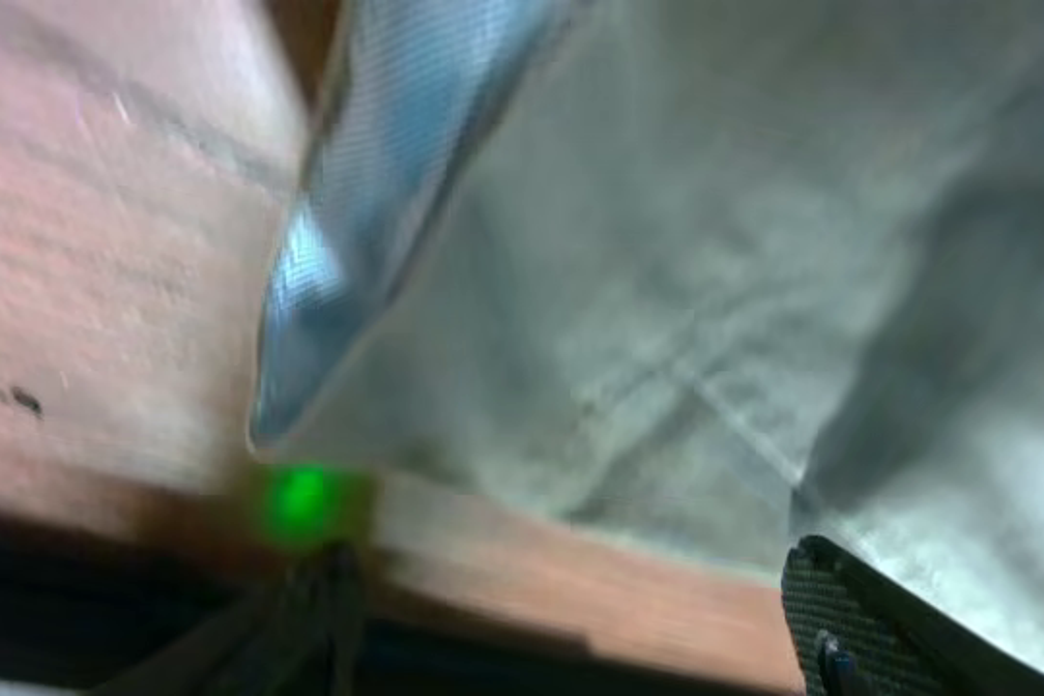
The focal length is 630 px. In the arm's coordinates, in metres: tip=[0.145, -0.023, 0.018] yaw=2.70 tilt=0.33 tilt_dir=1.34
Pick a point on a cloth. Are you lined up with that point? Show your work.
Cloth: at (787, 312)
Where the gripper would land: (557, 399)
Offset right in the picture ~ 0.039 m
Offset up in the picture ~ 0.021 m
Picture right, in the arm's axes = (cos(yaw), sin(yaw)) = (cos(2.70), sin(2.70)) = (-0.904, 0.427)
Picture up, in the arm's axes = (-sin(yaw), cos(yaw)) = (-0.427, -0.904)
Move = offset right * picture right + offset up * picture up = 0.039 * (-0.904, 0.427) + 0.021 * (-0.427, -0.904) = (-0.044, -0.002) m
Goal = tip + move = (0.145, -0.023) + (-0.044, -0.002) = (0.101, -0.025) m
Distance to move = sqrt((-0.044)**2 + (-0.002)**2) = 0.044 m
Lined up (within 0.02 m)? 0.044 >= 0.02, so no
